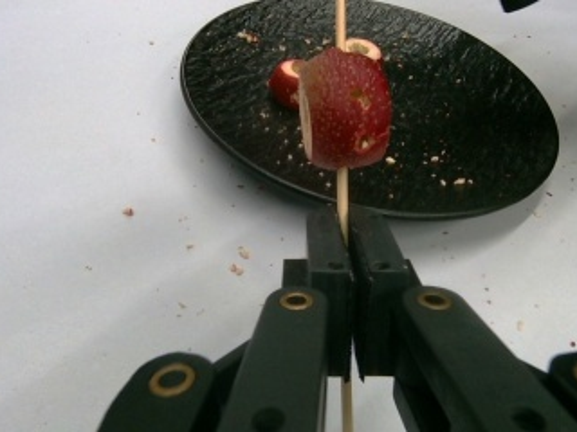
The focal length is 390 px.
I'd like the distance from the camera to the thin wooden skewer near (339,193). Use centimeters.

Approx. 9.7 centimetres.

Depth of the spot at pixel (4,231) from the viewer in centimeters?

Approx. 15.6 centimetres.

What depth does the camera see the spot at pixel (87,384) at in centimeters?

Approx. 12.4 centimetres.

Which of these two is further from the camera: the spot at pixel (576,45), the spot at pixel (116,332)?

The spot at pixel (576,45).

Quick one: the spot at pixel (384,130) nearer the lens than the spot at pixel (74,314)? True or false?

True.

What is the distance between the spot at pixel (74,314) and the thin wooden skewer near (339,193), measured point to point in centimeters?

Approx. 10.4 centimetres.

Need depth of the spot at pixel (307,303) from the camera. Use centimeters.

Approx. 7.1 centimetres.

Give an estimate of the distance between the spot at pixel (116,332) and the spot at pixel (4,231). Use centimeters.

Approx. 6.6 centimetres.

